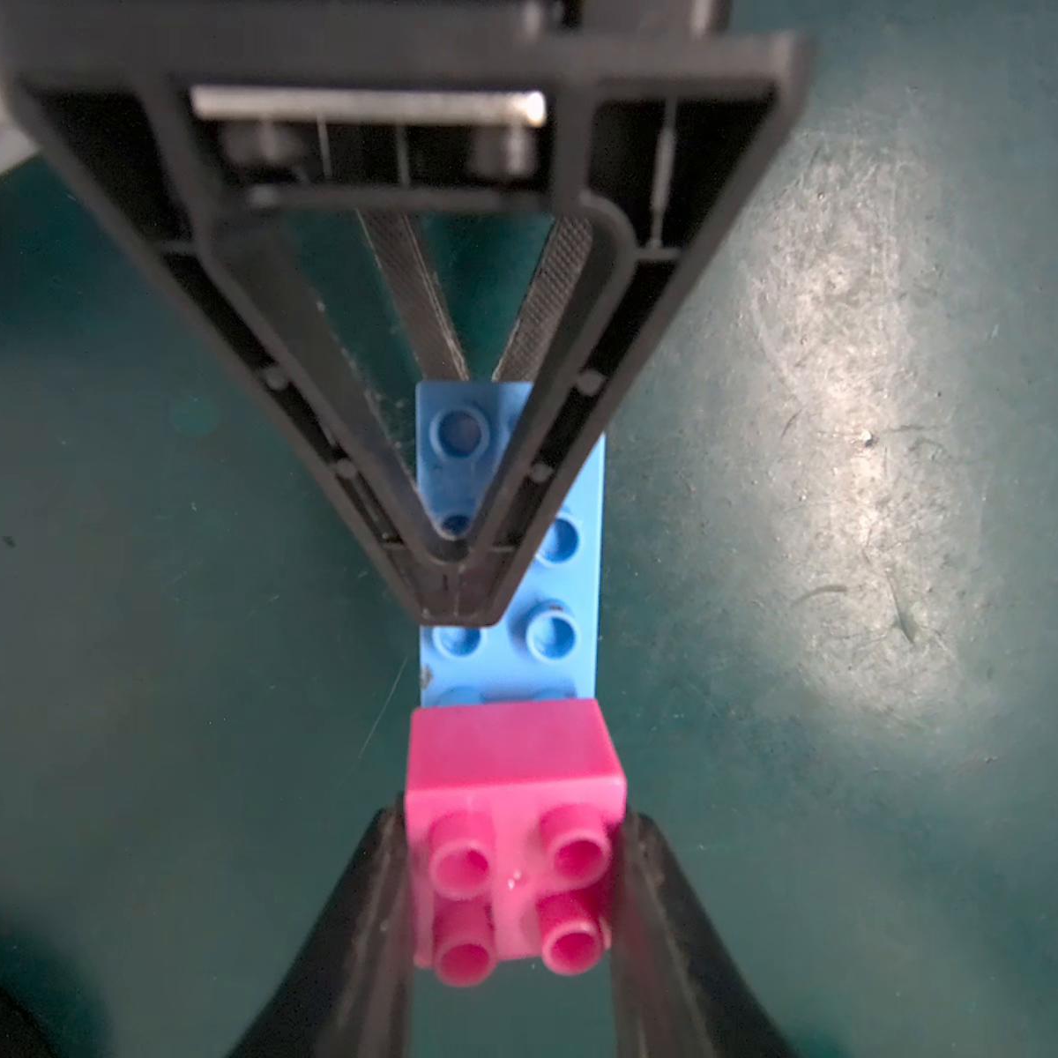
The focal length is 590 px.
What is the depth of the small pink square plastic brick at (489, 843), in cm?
8.3
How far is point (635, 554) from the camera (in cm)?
17.9
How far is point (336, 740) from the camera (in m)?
0.190
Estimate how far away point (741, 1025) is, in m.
0.058
